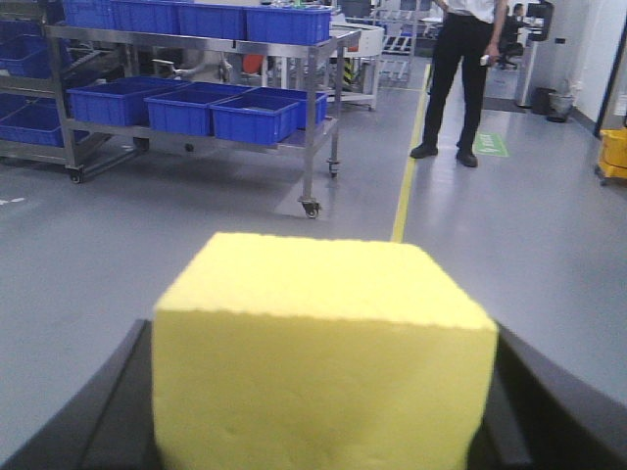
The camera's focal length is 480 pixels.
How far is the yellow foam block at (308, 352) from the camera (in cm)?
7.6
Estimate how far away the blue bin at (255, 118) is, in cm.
256.9
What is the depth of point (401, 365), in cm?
7.7
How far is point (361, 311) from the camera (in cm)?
7.5
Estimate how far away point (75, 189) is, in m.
2.755
